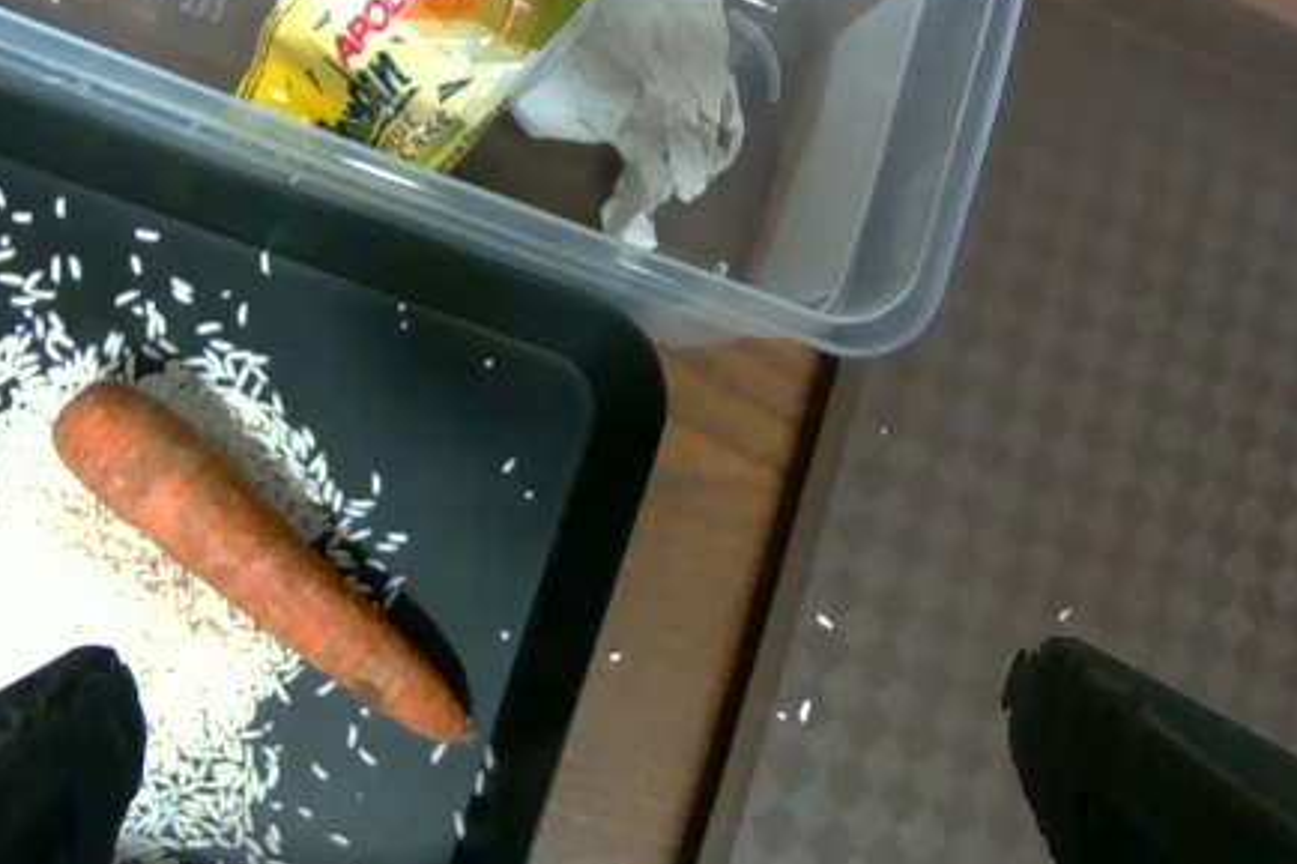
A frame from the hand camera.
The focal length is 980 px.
If you kept only the pixel columns with index above width / 2, would the carrot still be visible?
A: no B: yes
A
Would you be wrong to say the carrot is in neither the centre nor the left of the picture?
A: no B: yes
B
